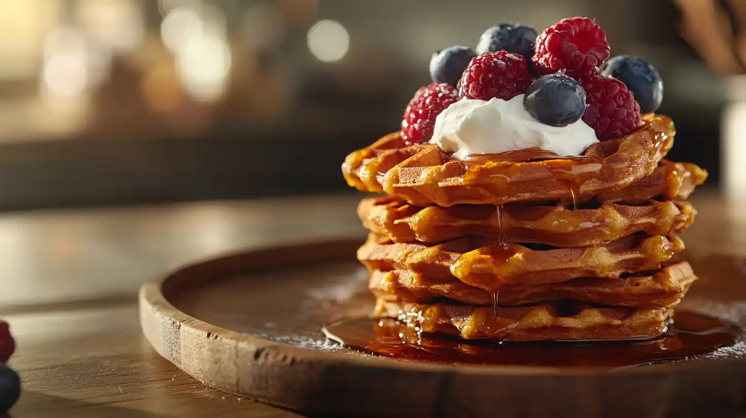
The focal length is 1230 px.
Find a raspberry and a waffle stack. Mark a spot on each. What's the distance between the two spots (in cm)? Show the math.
Raspberry: pixel (495, 76), depth ≈ 35.5 cm
Waffle stack: pixel (527, 236), depth ≈ 35.0 cm
Gap in the image plane ≈ 4.7 cm
Depth gap = 35.5 − 35.0 = 0.5 cm
Total distance = √(gap in the image plane² + depth gap²) = √(4.7² + 0.5²) = 4.7 cm
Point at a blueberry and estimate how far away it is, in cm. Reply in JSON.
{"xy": [637, 80], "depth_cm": 38.0}
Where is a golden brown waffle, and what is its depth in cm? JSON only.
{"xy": [521, 220], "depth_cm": 34.8}
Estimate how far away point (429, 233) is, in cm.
35.7
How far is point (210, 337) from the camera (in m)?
0.316
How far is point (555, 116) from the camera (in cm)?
34.4
